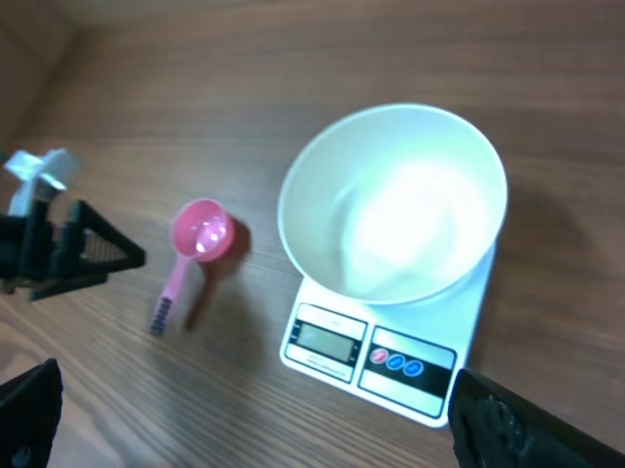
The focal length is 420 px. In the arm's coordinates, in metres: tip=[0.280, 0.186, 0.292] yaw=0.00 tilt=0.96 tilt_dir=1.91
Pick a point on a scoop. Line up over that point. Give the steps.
Scoop: pixel (203, 225)
Going straight down, the gripper lands at: (415, 425)
Gap right in the picture ≈ -0.211 m
Gap up in the picture ≈ 0.222 m
Picture right, in the arm's axes = (cos(yaw), sin(yaw)) = (cos(0.00), sin(0.00)) = (1.000, 0.000)
Picture up, in the arm's axes = (-sin(yaw), cos(yaw)) = (0.000, 1.000)
Move = gap right * picture right + gap up * picture up = -0.211 * (1.000, 0.000) + 0.222 * (0.000, 1.000) = (-0.211, 0.222) m
Goal = tip + move = (0.280, 0.186) + (-0.211, 0.222) = (0.069, 0.408) m
Distance to move = sqrt((-0.211)^2 + 0.222^2) = 0.306 m
Lined up to begin with (within 0.02 m)? 0.306 >= 0.02, so no
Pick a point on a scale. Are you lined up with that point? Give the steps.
Scale: pixel (386, 351)
Going straight down, the gripper lands at: (415, 425)
Gap right in the picture ≈ -0.013 m
Gap up in the picture ≈ 0.056 m
Picture right, in the arm's axes = (cos(yaw), sin(yaw)) = (cos(0.00), sin(0.00)) = (1.000, 0.000)
Picture up, in the arm's axes = (-sin(yaw), cos(yaw)) = (0.000, 1.000)
Move = gap right * picture right + gap up * picture up = -0.013 * (1.000, 0.000) + 0.056 * (0.000, 1.000) = (-0.013, 0.056) m
Goal = tip + move = (0.280, 0.186) + (-0.013, 0.056) = (0.267, 0.242) m
Distance to move = sqrt((-0.013)^2 + 0.056^2) = 0.057 m
Lined up (within 0.02 m)? 0.057 >= 0.02, so no
